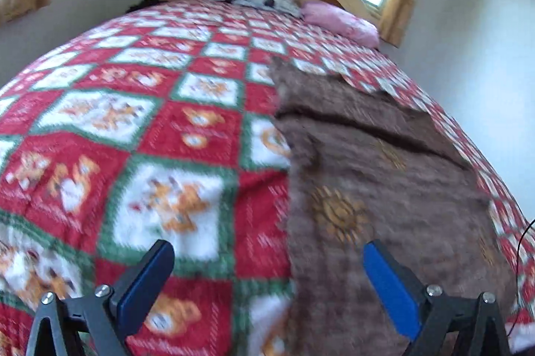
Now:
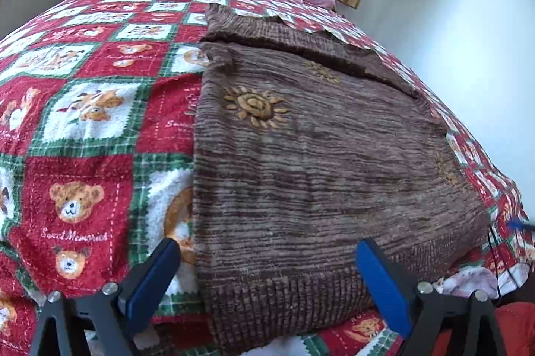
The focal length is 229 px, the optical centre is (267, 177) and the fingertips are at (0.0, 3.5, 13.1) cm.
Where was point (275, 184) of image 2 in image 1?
[357, 302]
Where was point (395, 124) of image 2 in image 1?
[450, 210]
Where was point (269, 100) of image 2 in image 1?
[353, 208]
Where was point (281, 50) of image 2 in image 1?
[351, 127]
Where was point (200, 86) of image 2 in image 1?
[288, 189]
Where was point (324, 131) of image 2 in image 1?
[397, 239]
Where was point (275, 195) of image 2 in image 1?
[356, 311]
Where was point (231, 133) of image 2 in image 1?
[323, 254]
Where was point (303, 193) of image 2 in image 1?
[377, 305]
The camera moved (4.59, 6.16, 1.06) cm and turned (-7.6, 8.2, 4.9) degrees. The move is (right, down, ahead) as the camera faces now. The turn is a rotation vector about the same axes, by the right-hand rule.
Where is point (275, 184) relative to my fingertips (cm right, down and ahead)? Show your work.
In image 1: (357, 302)
Lens distortion: too large to triangulate
Depth ≈ 14.6 cm
Right of the camera = (x − centre x) × depth / focal length = (275 − 267) × 14.6 / 229 = 0.5 cm
Down from the camera = (y − centre y) × depth / focal length = (184 − 177) × 14.6 / 229 = 0.4 cm
Offset = (right, down, depth) − fingertips = (0.5, 0.4, 14.6) − (0.0, 3.5, 13.1) = (0.5, -3.1, 1.5) cm
Between the fingers? no
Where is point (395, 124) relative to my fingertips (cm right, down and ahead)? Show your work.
In image 1: (450, 210)
Lens distortion: too large to triangulate
Depth ≈ 26.0 cm
Right of the camera ≈ 16.9 cm
Down from the camera ≈ -7.0 cm
Offset = (right, down, depth) − fingertips = (16.9, -7.0, 26.0) − (0.0, 3.5, 13.1) = (16.9, -10.5, 12.9) cm
Between the fingers? no
